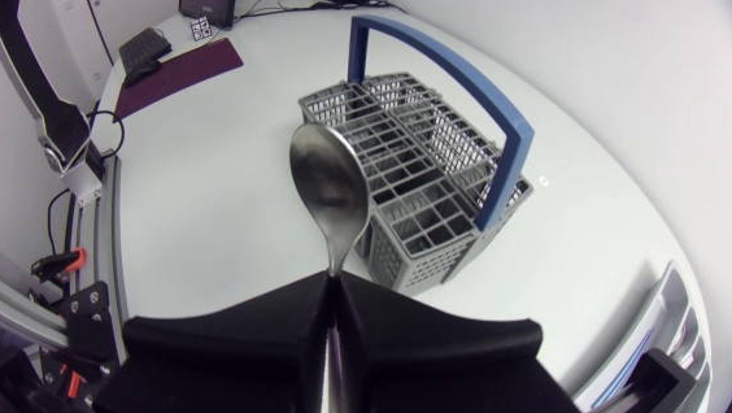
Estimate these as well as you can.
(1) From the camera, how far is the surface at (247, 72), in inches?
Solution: 22.4
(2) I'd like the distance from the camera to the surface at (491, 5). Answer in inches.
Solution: 22.5
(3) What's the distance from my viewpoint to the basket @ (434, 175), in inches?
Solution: 10.0
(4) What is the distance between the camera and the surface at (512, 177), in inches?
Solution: 6.9
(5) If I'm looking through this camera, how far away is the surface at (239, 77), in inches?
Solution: 21.8
